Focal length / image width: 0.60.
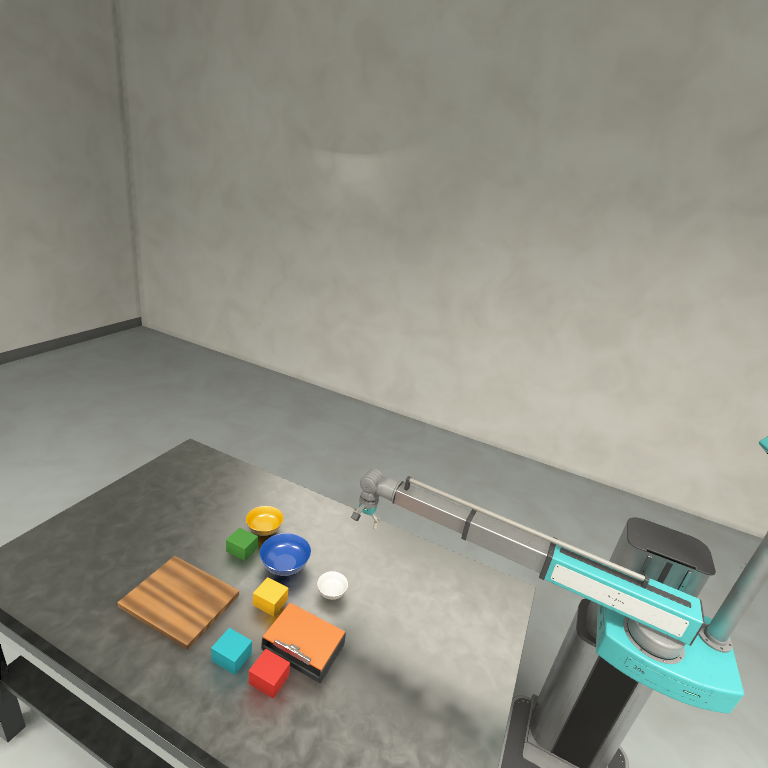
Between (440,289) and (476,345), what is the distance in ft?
1.934

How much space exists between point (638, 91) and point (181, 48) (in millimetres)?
3991

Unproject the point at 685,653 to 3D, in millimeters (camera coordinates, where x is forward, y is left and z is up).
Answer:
(1336, -846, -756)

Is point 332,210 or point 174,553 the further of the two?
point 332,210

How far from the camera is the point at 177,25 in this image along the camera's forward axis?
14.401ft

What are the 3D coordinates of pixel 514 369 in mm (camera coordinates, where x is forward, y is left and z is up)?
(4164, -1141, 127)

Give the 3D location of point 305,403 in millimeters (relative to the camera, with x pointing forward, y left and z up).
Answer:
(4746, 782, -194)

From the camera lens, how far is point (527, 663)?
2528 mm

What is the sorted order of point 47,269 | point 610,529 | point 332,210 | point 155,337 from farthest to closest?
1. point 155,337
2. point 47,269
3. point 332,210
4. point 610,529

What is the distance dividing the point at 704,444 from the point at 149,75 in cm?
604.6

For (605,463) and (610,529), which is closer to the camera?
(610,529)

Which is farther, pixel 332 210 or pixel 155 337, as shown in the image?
pixel 155 337

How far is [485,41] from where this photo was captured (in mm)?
3430

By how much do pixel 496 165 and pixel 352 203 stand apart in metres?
1.296

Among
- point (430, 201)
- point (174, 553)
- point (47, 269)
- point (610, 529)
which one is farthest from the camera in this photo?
point (47, 269)

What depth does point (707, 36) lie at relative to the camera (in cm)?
293.8

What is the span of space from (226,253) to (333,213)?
1388mm

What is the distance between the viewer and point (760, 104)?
2.942 meters

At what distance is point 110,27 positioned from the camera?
460.7 centimetres

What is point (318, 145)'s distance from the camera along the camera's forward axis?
165.99 inches

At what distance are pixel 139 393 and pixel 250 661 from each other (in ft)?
11.919

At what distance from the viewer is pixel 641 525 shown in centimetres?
155.3

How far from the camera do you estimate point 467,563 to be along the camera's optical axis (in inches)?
77.21
